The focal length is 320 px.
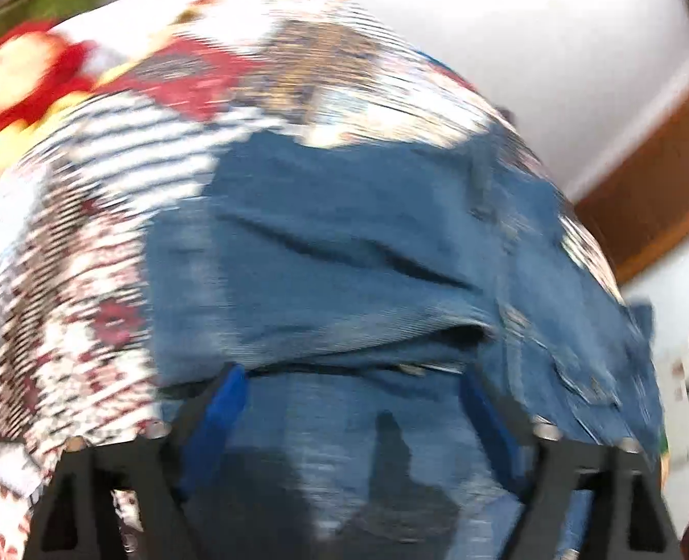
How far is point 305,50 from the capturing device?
0.390 meters

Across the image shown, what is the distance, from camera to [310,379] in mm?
159

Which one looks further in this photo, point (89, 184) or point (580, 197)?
point (580, 197)

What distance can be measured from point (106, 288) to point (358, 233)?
0.179m

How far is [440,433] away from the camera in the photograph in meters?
0.154

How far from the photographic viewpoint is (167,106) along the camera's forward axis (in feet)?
0.742

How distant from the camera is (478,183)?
0.905 ft

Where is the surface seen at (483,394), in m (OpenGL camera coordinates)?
(0.043, -0.035, -0.086)

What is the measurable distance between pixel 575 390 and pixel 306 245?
25.5 cm

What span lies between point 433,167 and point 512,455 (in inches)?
10.15

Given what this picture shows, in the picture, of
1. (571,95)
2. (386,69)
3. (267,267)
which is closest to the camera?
(267,267)

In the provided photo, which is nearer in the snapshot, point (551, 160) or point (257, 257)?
point (257, 257)

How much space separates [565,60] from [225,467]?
1.941 meters

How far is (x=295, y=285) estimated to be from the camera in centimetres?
17.4

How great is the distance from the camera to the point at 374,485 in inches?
4.94

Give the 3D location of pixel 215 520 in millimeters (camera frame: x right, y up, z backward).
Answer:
(-59, -108, -103)

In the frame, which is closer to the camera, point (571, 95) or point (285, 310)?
point (285, 310)

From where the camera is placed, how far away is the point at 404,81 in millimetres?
374

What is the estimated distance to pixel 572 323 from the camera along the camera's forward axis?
274 mm

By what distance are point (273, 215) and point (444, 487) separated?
185 millimetres

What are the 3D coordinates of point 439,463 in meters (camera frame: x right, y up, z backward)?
(0.048, -0.094, -0.137)

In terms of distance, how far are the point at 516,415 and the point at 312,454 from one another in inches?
3.81

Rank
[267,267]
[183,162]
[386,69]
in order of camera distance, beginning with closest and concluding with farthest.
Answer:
1. [267,267]
2. [183,162]
3. [386,69]
